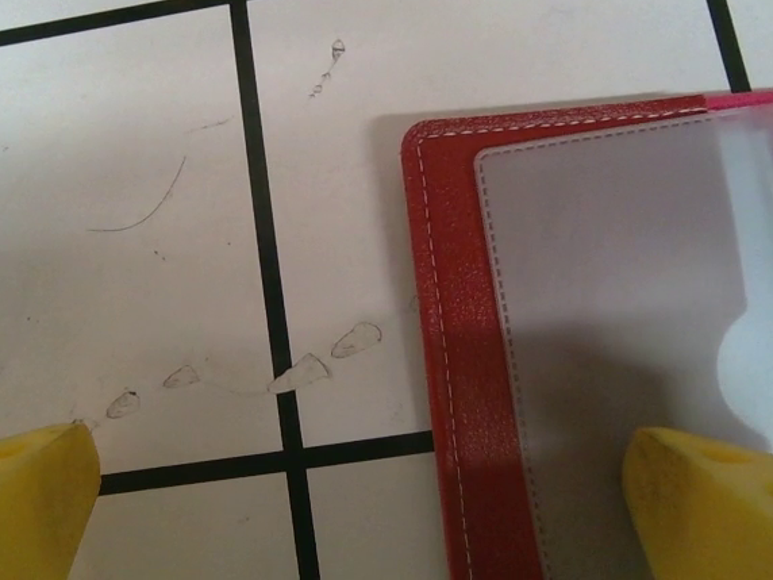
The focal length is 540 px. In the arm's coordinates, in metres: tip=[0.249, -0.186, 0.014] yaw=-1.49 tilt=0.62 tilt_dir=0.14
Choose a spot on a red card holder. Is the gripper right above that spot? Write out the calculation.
Red card holder: pixel (491, 526)
Spot straight below the gripper: (361, 444)
Offset right in the picture: about 0.024 m
Offset up in the picture: about -0.014 m
Picture right, in the arm's axes = (cos(yaw), sin(yaw)) = (cos(-1.49), sin(-1.49)) = (0.081, -0.997)
Picture up, in the arm's axes = (-sin(yaw), cos(yaw)) = (0.997, 0.081)
Move = offset right * picture right + offset up * picture up = 0.024 * (0.081, -0.997) + (-0.014) * (0.997, 0.081) = (-0.012, -0.025) m
Target = tip + move = (0.249, -0.186) + (-0.012, -0.025) = (0.237, -0.211) m
Distance to move = sqrt((-0.012)^2 + (-0.025)^2) = 0.028 m
Lined up (within 0.02 m)? 0.028 >= 0.02, so no
